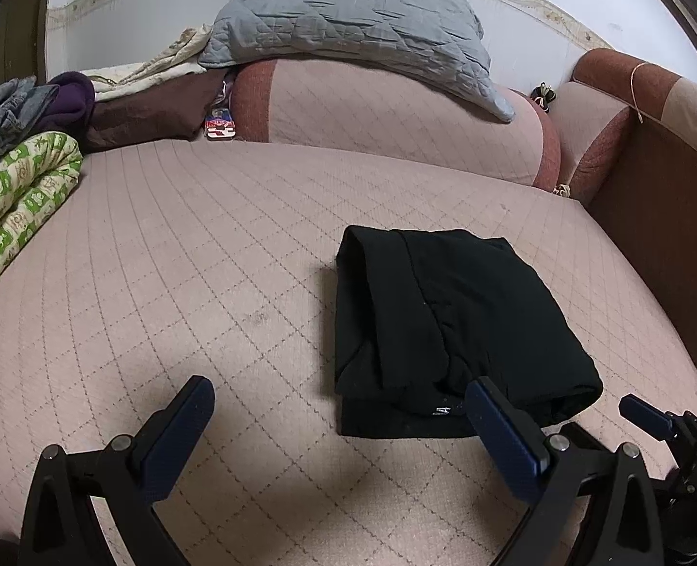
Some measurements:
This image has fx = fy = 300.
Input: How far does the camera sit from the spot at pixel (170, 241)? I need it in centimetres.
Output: 27.2 centimetres
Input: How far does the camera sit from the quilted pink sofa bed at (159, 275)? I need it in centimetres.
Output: 23.5 centimetres
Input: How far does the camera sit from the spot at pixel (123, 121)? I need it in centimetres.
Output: 39.4 centimetres
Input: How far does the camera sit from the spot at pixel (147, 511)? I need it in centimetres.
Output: 3.8 centimetres
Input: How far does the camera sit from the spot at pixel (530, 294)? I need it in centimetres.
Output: 20.8 centimetres
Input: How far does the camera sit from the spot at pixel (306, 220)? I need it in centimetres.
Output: 32.7 centimetres
